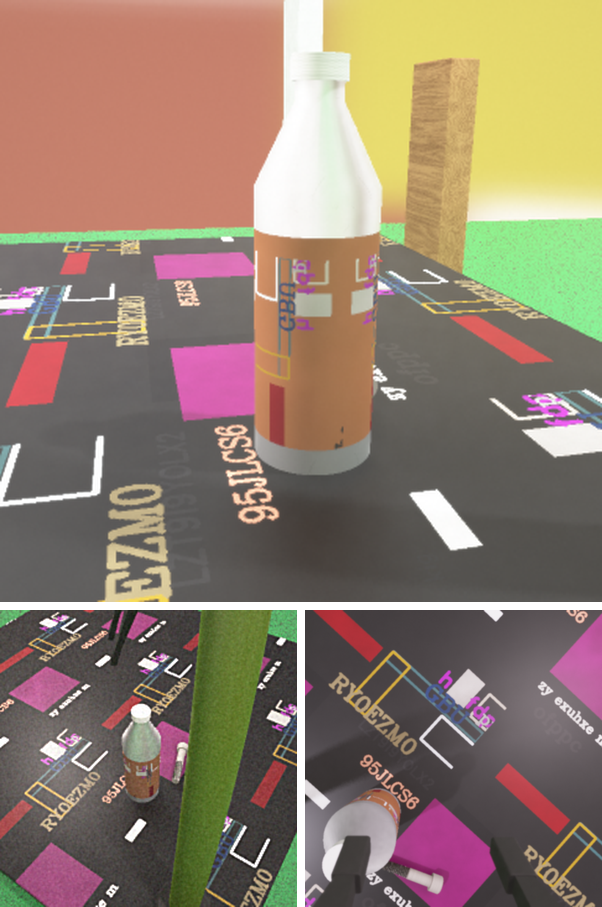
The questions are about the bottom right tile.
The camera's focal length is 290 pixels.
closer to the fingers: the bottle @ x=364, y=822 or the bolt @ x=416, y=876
Looks like the bottle.

